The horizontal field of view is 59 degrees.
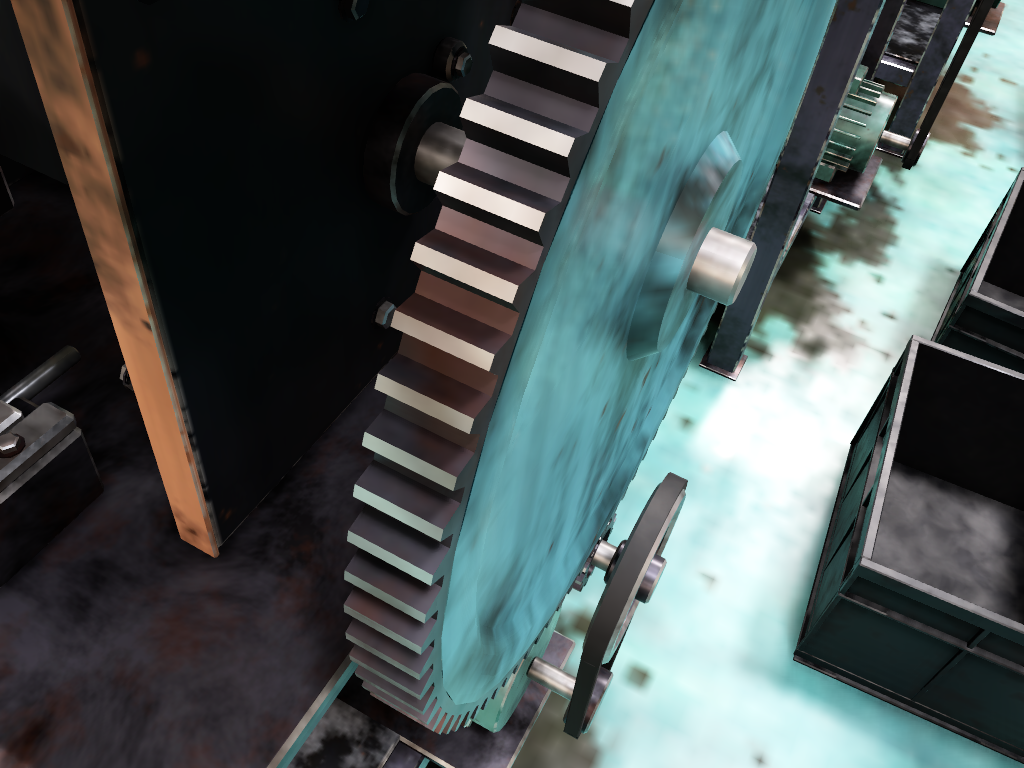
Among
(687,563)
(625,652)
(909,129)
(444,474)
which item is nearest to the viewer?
(444,474)

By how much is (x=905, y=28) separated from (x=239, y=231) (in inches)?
80.33

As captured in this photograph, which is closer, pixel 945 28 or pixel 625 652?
pixel 625 652

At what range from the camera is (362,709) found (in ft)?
2.93

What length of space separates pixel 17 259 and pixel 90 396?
15.4cm

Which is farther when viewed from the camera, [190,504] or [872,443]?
[872,443]

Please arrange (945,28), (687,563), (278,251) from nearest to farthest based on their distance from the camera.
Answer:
(278,251) → (687,563) → (945,28)

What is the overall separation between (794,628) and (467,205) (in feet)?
3.69

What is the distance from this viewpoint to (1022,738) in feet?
3.61

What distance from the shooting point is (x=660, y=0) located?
0.23m

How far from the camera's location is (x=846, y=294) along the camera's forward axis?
1701 mm

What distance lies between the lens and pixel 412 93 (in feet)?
1.57

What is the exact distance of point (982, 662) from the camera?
104.3 cm

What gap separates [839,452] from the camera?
1.44 metres

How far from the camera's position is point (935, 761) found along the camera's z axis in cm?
111.5

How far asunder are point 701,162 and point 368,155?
0.17 metres

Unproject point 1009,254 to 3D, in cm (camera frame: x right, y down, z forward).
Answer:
(92.7, -24.1, 170.1)

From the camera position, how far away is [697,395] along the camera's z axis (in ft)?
4.89

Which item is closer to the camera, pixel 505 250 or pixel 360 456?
pixel 505 250

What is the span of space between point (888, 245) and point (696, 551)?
2.900 feet

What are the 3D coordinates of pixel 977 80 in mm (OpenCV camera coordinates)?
(1186, -773, 2327)

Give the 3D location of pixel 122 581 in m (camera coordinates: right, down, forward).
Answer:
(-0.214, 0.108, 0.501)

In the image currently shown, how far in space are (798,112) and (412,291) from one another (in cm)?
77.8
